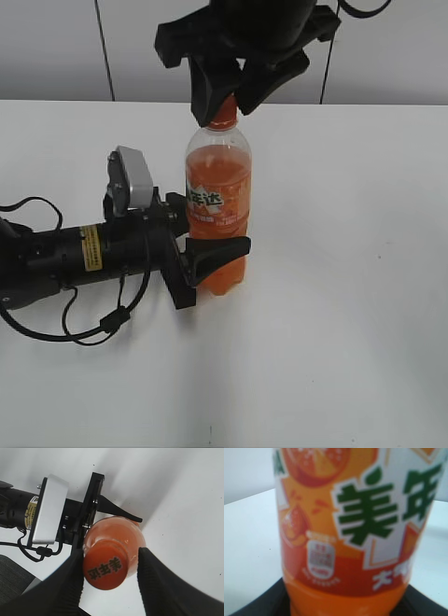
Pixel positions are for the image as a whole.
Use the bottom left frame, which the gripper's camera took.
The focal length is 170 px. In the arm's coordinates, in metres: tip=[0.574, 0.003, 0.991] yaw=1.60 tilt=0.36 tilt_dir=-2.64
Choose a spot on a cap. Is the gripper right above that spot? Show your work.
Cap: pixel (105, 568)
Where the gripper would land: (111, 561)
Offset right in the picture ~ -0.002 m
Offset up in the picture ~ 0.000 m
Picture right, in the arm's axes = (cos(yaw), sin(yaw)) = (cos(1.60), sin(1.60)) = (-0.029, 1.000)
Picture up, in the arm's axes = (-sin(yaw), cos(yaw)) = (-1.000, -0.029)
Move = offset right * picture right + offset up * picture up = -0.002 * (-0.029, 1.000) + 0.000 * (-1.000, -0.029) = (0.000, -0.002) m
Goal = tip + move = (0.574, 0.003) + (0.000, -0.002) = (0.574, 0.001) m
Length of the move = sqrt(0.000**2 + (-0.002)**2) = 0.002 m
Lined up (within 0.02 m)? 0.002 < 0.02, so yes
